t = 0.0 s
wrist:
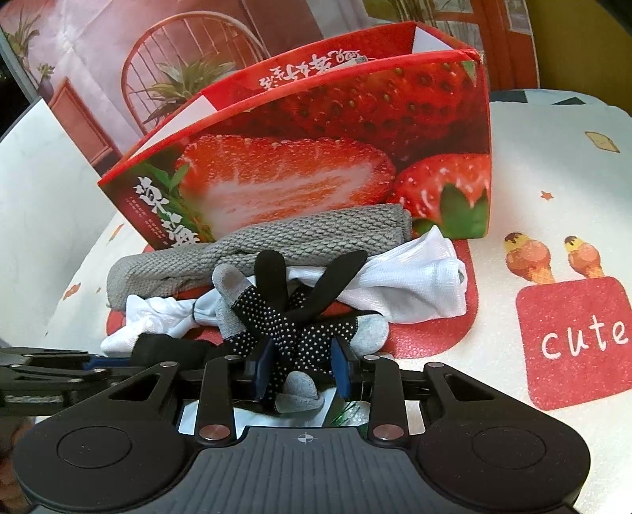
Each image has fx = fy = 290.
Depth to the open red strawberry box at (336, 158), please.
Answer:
0.156 m
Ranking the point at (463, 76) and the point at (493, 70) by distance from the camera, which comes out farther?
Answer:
the point at (493, 70)
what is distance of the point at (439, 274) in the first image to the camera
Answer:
0.125 m
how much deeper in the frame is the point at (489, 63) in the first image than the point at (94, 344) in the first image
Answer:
0.055 m
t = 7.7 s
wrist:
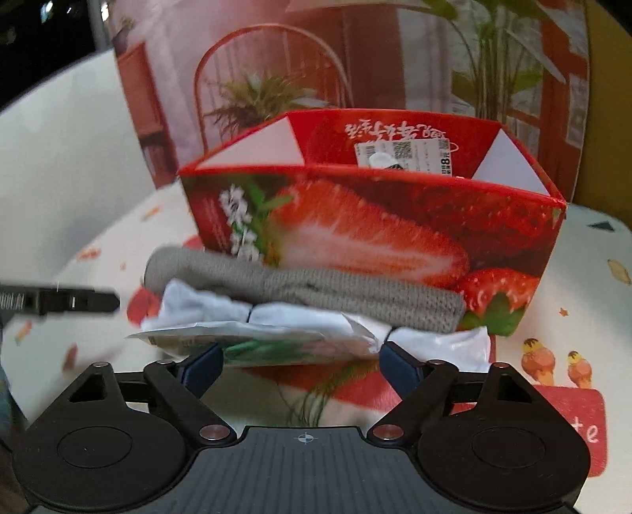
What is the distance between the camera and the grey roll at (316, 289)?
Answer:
0.223 m
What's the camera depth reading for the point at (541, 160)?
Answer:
0.393 m
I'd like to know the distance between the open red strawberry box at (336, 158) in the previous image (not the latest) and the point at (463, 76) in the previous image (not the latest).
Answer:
0.084 m
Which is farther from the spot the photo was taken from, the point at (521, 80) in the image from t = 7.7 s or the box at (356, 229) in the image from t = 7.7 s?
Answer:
the point at (521, 80) in the image from t = 7.7 s
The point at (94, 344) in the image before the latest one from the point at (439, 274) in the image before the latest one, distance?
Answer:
0.359 m
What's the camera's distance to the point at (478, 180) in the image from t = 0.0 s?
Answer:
0.142 m
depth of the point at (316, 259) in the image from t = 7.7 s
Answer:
0.233 m
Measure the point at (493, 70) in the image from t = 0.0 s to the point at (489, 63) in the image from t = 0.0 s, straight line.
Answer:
0.015 m
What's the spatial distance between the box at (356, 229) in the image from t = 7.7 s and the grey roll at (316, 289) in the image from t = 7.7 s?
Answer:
0.055 m
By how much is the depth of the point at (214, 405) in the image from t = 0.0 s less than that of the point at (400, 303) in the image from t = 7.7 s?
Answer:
0.133 m
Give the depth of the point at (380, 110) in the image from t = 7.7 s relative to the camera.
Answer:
0.324 m
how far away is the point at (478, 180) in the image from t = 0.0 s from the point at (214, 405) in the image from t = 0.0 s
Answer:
0.168 m
